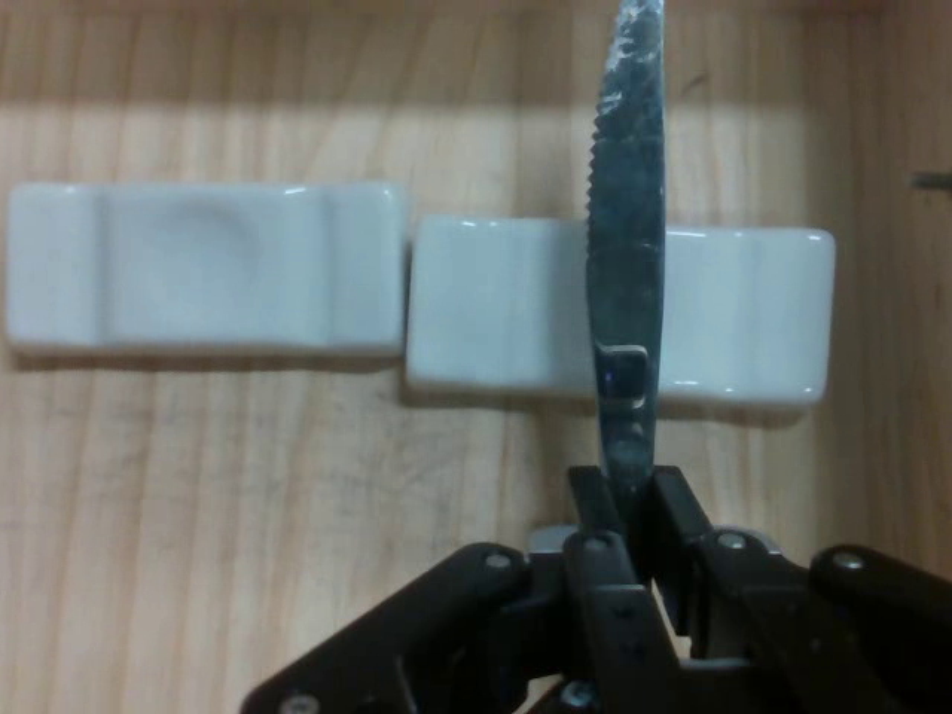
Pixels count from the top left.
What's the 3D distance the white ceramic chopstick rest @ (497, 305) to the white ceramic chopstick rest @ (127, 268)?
10.0cm

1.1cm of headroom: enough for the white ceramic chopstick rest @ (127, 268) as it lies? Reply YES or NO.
NO

